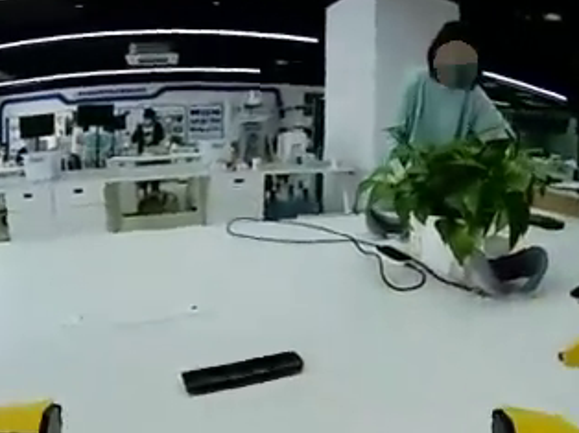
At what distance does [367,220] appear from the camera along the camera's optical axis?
3.557ft

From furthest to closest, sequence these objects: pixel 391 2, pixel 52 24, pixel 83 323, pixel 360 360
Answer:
1. pixel 52 24
2. pixel 391 2
3. pixel 83 323
4. pixel 360 360

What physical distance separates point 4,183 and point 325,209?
286.8 centimetres

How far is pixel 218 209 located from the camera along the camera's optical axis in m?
2.909

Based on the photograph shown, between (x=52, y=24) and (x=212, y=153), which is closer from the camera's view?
(x=212, y=153)

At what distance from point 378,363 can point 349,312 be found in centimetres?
15.5

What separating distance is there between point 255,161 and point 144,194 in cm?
186.7

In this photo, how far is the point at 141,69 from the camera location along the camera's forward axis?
4.968 metres

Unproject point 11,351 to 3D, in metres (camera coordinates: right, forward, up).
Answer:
(-0.402, 0.436, -0.197)

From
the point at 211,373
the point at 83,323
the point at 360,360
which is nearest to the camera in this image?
the point at 211,373

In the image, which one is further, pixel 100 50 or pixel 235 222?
pixel 100 50

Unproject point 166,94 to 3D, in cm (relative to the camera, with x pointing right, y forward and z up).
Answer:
(-170.0, 505.2, 169.3)

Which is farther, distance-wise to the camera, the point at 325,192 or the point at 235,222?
the point at 325,192

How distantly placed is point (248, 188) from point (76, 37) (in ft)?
11.742

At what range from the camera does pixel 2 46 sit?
11.625ft

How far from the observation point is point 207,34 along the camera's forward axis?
4.751 m

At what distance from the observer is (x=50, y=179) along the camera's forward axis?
2478 mm

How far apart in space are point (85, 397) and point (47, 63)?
5.833 metres

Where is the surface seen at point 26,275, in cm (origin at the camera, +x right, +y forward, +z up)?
(-57.9, 71.2, -13.1)

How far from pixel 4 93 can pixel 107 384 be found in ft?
20.056

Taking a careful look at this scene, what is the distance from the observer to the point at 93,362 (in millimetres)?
449

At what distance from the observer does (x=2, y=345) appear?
1.457ft

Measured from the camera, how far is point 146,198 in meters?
4.396
